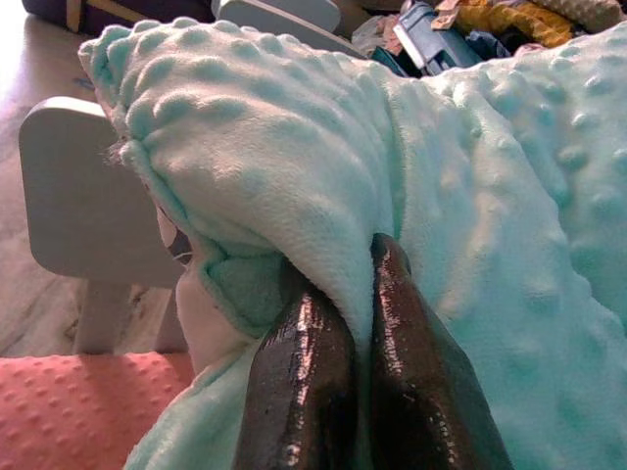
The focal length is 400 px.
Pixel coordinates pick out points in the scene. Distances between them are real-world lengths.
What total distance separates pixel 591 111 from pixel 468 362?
0.140 meters

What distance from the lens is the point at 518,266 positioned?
0.111 m

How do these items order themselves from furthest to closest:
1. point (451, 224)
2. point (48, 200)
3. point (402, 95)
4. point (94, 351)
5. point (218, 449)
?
point (94, 351) → point (48, 200) → point (402, 95) → point (451, 224) → point (218, 449)

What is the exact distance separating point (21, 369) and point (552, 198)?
50.5 cm

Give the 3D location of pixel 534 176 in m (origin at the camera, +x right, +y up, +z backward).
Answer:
(0.072, 0.021, -0.134)

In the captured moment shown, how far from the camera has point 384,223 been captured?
0.330 feet

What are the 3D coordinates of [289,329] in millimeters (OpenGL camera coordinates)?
(-5, -15, -65)

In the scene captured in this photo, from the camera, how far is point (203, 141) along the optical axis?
9.0 centimetres

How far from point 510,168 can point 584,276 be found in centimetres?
4.2

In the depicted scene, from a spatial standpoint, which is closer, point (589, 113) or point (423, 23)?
point (589, 113)

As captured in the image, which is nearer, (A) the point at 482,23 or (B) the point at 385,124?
(B) the point at 385,124

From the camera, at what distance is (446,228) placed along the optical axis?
112 mm

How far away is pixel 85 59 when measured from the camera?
5.47 inches

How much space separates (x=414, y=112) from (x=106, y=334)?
1.462ft

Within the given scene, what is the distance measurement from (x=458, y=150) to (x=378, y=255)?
7.4 centimetres

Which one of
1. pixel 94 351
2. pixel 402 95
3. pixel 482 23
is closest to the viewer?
pixel 402 95

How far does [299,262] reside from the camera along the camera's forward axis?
0.234 feet

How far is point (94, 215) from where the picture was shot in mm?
371

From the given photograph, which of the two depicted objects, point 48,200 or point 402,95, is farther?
point 48,200

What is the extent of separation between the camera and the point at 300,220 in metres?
0.073

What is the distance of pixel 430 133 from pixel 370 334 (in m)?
0.088

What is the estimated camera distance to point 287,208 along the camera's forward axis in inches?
2.91

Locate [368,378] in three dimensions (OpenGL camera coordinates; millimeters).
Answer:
(8, -23, -66)
